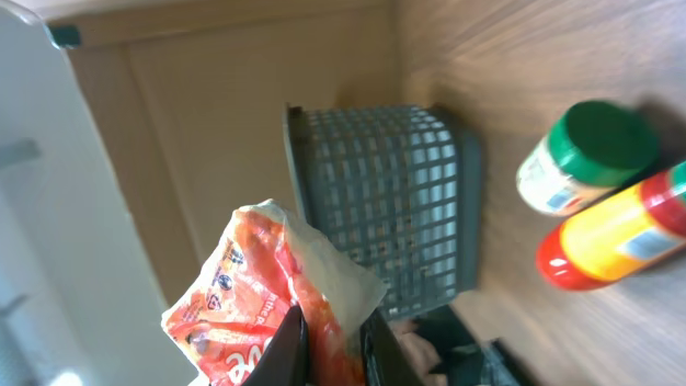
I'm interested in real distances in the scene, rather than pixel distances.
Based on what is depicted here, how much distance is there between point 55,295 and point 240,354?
237.4 cm

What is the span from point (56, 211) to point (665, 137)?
219.6cm

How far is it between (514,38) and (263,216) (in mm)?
405

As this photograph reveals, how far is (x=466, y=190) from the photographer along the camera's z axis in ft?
1.78

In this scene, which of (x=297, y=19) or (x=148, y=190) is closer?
(x=297, y=19)

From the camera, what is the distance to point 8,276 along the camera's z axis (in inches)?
70.40

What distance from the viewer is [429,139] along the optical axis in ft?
1.68

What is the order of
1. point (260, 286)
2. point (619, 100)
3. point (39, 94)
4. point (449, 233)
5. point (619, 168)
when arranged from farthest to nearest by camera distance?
point (39, 94), point (449, 233), point (619, 100), point (619, 168), point (260, 286)

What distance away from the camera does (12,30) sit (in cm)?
143.6

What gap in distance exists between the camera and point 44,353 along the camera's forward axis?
6.486ft

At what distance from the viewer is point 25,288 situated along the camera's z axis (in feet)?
5.98

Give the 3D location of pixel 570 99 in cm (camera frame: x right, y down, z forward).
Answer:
(21.3, -8.8, 33.4)

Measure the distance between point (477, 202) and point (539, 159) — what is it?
0.908ft

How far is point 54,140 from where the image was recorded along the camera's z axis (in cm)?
160.1

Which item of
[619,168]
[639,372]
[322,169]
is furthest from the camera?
[322,169]

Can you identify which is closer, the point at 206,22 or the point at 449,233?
the point at 449,233

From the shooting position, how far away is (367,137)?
1.661ft

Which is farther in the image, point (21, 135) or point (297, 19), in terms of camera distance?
point (21, 135)

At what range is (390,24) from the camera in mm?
827

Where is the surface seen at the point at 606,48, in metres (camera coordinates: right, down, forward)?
(0.212, -0.116, 0.287)

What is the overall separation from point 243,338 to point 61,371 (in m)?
2.71

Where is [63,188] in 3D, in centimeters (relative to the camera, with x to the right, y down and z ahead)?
(-135.1, -2.4, 167.6)

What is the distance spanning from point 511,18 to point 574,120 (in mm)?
194
